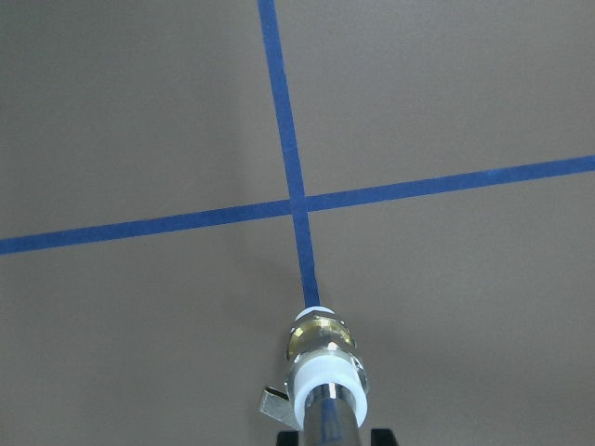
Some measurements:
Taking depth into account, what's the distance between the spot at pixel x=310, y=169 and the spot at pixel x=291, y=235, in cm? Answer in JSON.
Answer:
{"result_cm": 4.4}
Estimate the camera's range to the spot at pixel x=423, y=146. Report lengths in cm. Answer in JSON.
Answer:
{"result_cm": 27.3}
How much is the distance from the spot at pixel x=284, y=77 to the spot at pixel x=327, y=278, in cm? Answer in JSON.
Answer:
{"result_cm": 13.1}
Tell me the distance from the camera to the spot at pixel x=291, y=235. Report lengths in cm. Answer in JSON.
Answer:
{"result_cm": 27.9}
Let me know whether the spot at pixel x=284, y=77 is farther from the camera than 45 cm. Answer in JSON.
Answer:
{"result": false}
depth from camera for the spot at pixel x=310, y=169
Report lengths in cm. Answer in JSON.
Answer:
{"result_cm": 27.4}
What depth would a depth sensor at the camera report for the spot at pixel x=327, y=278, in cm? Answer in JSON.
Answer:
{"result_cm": 28.3}
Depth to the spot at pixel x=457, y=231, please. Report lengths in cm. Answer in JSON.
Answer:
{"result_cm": 28.0}
